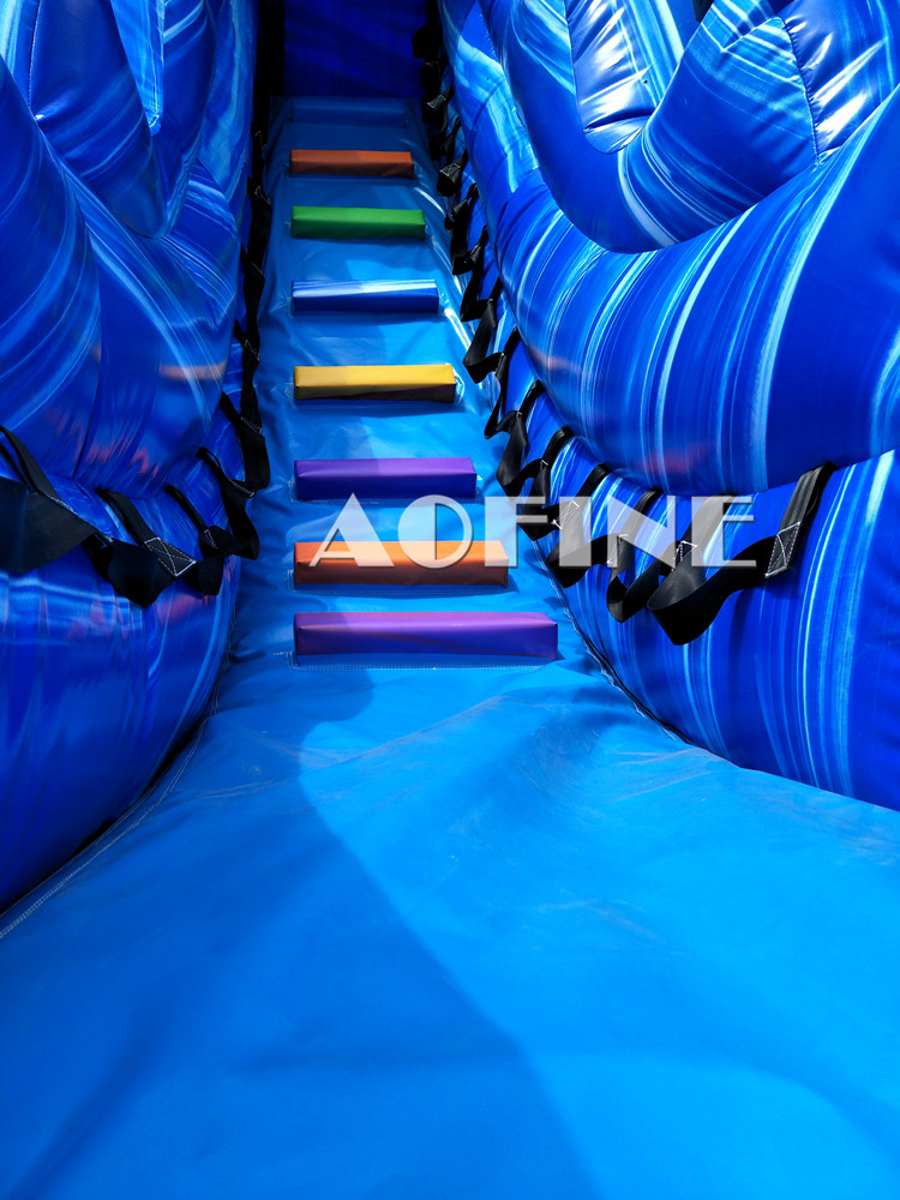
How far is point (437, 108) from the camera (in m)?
3.850
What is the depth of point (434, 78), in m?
3.992
